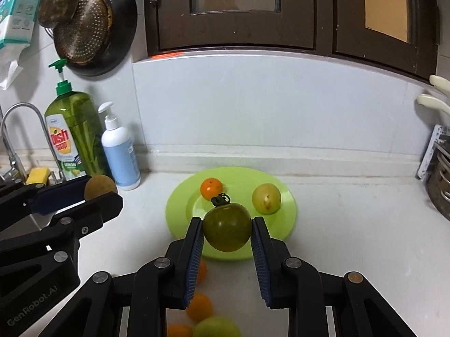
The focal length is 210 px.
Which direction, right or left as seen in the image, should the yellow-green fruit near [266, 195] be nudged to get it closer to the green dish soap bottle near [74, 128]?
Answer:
Left.
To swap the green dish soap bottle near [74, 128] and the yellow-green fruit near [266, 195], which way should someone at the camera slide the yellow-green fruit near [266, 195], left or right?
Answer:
Left.
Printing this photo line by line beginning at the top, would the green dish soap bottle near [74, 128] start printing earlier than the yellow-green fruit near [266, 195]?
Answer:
Yes.
